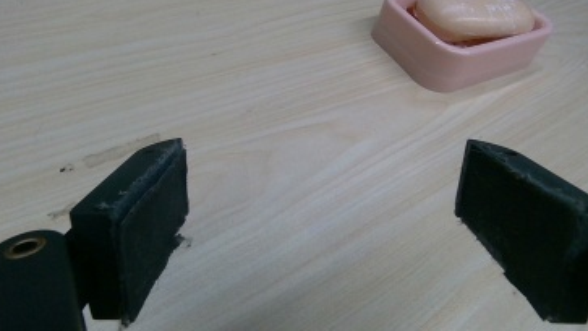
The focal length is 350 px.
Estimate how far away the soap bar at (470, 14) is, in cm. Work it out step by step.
True size ≈ 8.7 cm
Edge pixels: (415, 14), (532, 14)
Size in the image = 532 − 415 = 117 px
Distance = focal length × true size / size in the image = 350 × 8.7 / 117 = 26.0 cm
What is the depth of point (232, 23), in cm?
27.3
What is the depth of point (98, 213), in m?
0.06
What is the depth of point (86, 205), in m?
0.07
